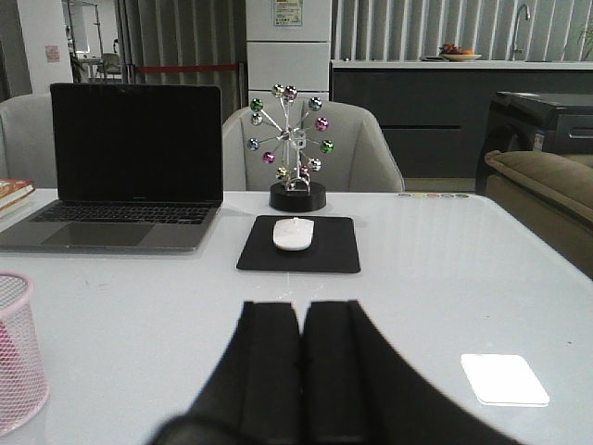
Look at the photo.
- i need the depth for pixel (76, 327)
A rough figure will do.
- The camera is 19 in from pixel (76, 327).
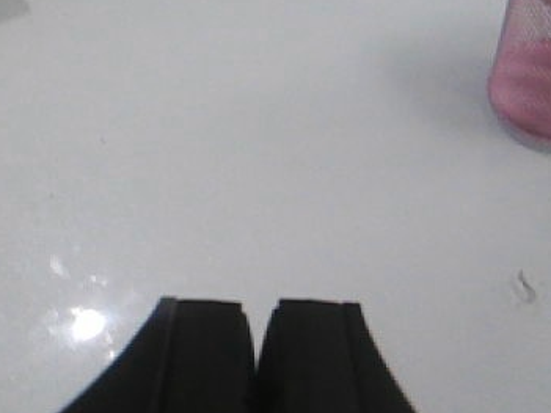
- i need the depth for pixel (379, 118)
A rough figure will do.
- The camera is 18 in from pixel (379, 118).
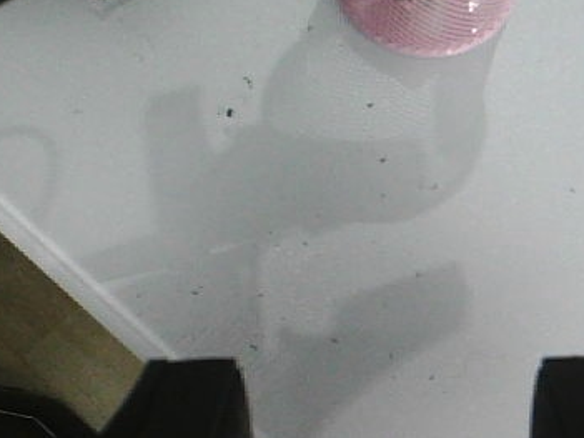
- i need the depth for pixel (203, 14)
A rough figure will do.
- The camera is 14 in from pixel (203, 14).
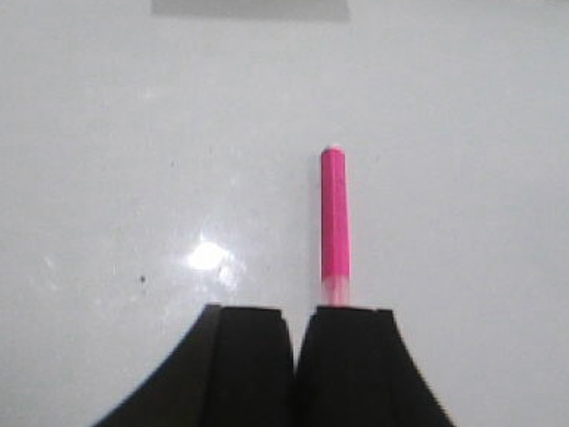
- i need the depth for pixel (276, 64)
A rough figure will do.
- The camera is 20 in from pixel (276, 64).
